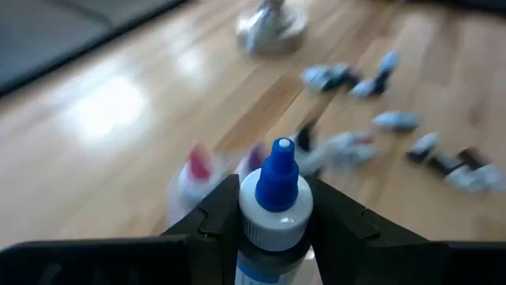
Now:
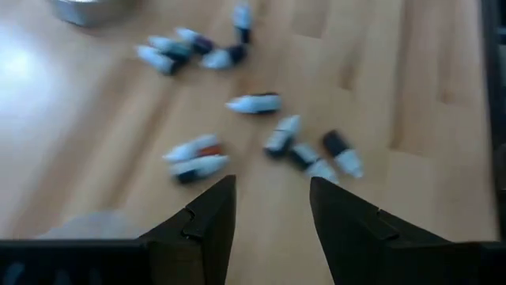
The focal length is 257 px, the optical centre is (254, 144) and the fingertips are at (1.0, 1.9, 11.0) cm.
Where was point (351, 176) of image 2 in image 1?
[491, 186]
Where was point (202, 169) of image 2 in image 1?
[357, 155]
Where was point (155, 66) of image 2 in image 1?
[310, 86]
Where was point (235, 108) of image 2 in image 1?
[381, 121]
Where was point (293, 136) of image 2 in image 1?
[433, 147]
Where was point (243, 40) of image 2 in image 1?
[382, 80]
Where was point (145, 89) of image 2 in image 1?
[301, 101]
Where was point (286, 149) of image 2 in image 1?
[425, 156]
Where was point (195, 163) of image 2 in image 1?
[353, 149]
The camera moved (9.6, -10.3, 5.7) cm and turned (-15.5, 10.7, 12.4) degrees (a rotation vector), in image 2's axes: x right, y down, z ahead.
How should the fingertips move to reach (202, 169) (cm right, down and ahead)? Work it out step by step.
Match in image 1: (357, 155)
Lens distortion: small
Corrected for the turn = (357, 155) rotated by (15.5, -10.7, -12.4) degrees = (300, 69)
Disparity in y = 69 − 169 = -100 px
Pixels from centre = 69 − 144 = -75 px
Depth = (focal length × move down − pixels from centre × move ahead) ÷ disparity = (257 × (-10.3) − (-75) × 5.7) ÷ (-100) = (-2647.1 − (-427.5)) ÷ (-100) = -2219.6 ÷ (-100) = 22.2 cm
Right of the camera = (x − centre x) × depth ÷ focal length = (202 − 254) × 22.2 ÷ 257 = -4.5 cm
Down from the camera = (y − centre y) × depth ÷ focal length = (169 − 144) × 22.2 ÷ 257 = 2.2 cm
Offset = (right, down, depth) − fingertips = (-4.5, 2.2, 22.2) − (1.0, 1.9, 11.0) = (-5.5, 0.3, 11.2) cm
Would closing now pinch that exact spot? no
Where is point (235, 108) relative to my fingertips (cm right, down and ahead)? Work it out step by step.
Match in image 1: (381, 121)
Lens distortion: small
Corrected for the turn = (381, 121) rotated by (15.5, -10.7, -12.4) degrees = (318, 29)
Disparity in x = 318 − 235 = 83 px
Pixels from centre = 318 − 254 = 64 px
Depth = (focal length × move right − pixels from centre × move ahead) ÷ disparity = (257 × 9.6 − 64 × 5.7) ÷ 83 = (2467.2 − 364.8) ÷ 83 = 2102.4 ÷ 83 = 25.3 cm
Right of the camera = (x − centre x) × depth ÷ focal length = (235 − 254) × 25.3 ÷ 257 = -1.9 cm
Down from the camera = (y − centre y) × depth ÷ focal length = (108 − 144) × 25.3 ÷ 257 = -3.5 cm
Offset = (right, down, depth) − fingertips = (-1.9, -3.5, 25.3) − (1.0, 1.9, 11.0) = (-2.9, -5.4, 14.3) cm
Would closing now pinch that exact spot? no
